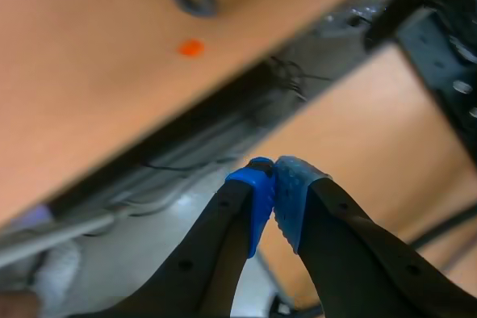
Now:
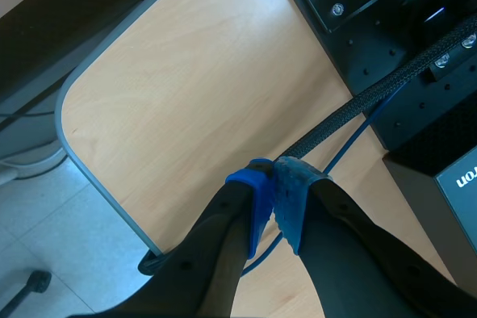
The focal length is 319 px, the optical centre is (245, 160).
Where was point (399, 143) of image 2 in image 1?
out of view
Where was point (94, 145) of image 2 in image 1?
hidden
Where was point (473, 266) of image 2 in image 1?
out of view
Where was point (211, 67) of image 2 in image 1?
[356, 152]
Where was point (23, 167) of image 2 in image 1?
[138, 207]
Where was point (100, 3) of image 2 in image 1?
[247, 87]
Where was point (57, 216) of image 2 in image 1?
[156, 255]
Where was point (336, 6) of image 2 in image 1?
[476, 110]
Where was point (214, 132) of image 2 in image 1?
hidden
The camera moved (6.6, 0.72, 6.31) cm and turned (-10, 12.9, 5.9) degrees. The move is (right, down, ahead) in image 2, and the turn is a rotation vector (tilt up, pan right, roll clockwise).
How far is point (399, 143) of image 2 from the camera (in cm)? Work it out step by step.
Same point in image 1: out of view, so can't triangulate
Depth by eye ≈ 31.0 cm
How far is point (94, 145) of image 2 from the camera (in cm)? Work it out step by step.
Same point in image 1: hidden, so can't triangulate
Depth by eye ≈ 28.5 cm
